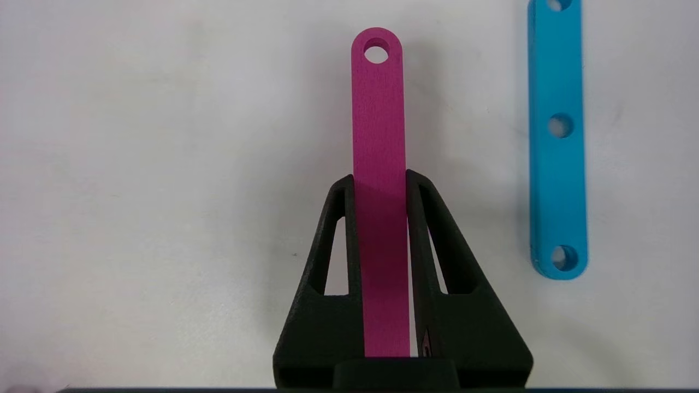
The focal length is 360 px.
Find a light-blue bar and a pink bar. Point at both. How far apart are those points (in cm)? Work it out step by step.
Light-blue bar: pixel (557, 141), depth ~ 13.7 cm
Pink bar: pixel (379, 108), depth ~ 12.3 cm
Offset in the image plane ~ 7.1 cm
Depth offset = 13.7 - 12.3 = 1.4 cm
Distance = sqrt(offset in the image plane**2 + depth offset**2) = sqrt(7.1**2 + 1.4**2) = 7.2 cm
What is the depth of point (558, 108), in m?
0.14
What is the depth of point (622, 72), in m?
0.15
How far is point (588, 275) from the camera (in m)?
0.14
